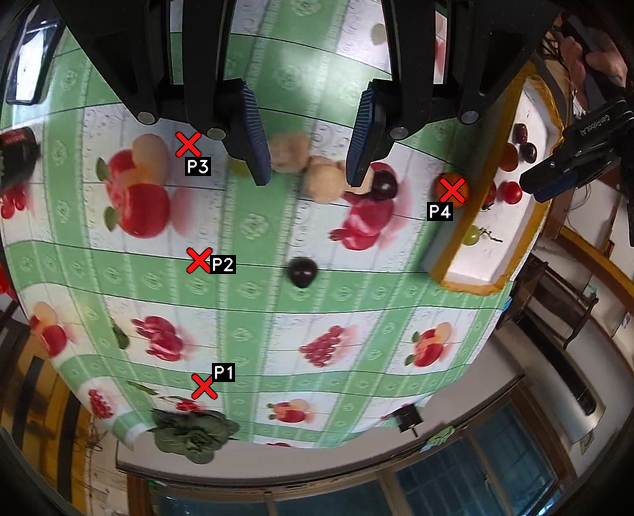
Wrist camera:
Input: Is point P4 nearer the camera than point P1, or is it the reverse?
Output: Point P4
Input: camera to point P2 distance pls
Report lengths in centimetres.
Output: 20.7 centimetres
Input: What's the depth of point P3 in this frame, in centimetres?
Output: 15.9 centimetres
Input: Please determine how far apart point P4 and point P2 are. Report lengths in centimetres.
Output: 24.7 centimetres
